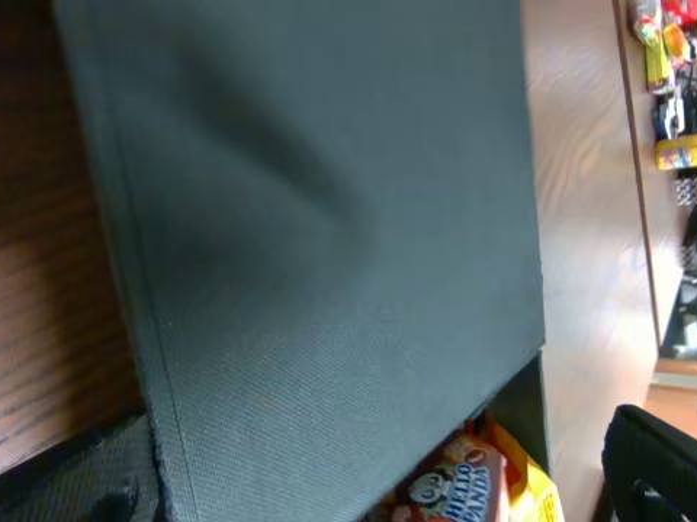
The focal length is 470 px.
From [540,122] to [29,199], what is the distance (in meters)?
0.421

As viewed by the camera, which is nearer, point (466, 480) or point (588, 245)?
point (466, 480)

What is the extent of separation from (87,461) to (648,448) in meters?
0.090

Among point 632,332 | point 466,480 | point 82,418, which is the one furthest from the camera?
point 632,332

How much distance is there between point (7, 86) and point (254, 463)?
13.2 cm

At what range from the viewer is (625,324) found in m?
0.671

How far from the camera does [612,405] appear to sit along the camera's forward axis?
0.615 m

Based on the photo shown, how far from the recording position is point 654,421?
0.078 meters

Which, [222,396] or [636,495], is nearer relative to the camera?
[636,495]

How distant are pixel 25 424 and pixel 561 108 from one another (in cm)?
50.8

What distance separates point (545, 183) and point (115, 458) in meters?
0.448

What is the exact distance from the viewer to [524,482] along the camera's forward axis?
8.36 inches

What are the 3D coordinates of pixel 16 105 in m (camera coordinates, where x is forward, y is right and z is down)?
(0.148, -0.099, -0.047)

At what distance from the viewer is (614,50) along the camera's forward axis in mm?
645

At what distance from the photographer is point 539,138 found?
438 mm

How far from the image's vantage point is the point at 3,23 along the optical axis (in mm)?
146

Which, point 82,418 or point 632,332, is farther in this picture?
point 632,332

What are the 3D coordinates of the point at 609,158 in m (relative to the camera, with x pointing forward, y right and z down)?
(0.614, 0.354, -0.139)

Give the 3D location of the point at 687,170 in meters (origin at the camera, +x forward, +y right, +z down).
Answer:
(1.025, 0.782, -0.210)

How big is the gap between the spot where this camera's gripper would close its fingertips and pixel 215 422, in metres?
0.039

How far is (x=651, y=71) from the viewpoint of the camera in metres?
0.795

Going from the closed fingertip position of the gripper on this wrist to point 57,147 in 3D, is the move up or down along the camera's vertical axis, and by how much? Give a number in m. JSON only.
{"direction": "up", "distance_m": 0.070}

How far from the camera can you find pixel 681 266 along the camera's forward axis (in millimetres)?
1054

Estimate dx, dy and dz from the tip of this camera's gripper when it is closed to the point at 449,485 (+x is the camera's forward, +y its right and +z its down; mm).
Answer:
(102, 37, 61)

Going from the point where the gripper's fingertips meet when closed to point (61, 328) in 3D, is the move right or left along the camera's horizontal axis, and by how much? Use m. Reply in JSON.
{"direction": "left", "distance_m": 0.097}

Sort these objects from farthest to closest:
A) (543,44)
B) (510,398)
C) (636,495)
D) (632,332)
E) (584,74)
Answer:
1. (632,332)
2. (584,74)
3. (543,44)
4. (510,398)
5. (636,495)

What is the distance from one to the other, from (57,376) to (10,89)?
0.089m
